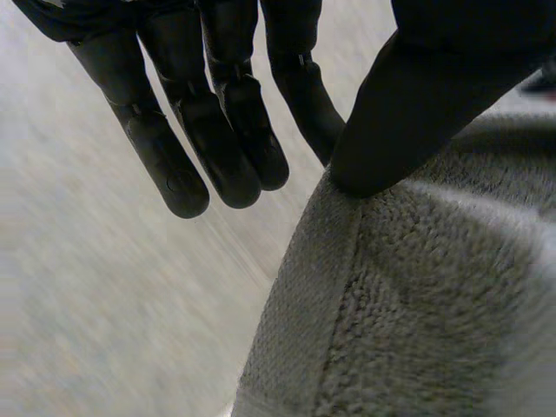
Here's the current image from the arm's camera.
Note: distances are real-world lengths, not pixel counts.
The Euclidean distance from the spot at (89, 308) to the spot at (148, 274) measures 8.8 centimeters.
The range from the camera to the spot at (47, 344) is 44.6 centimeters.
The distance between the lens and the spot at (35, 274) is 45.6 centimeters.
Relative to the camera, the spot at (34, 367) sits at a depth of 43.7 centimeters.
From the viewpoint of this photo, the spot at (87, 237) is 48.5 centimeters away.
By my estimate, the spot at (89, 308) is 47.0 centimeters from the camera.
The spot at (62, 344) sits 45.1 centimeters from the camera.
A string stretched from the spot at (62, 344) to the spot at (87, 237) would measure 14.5 centimeters.
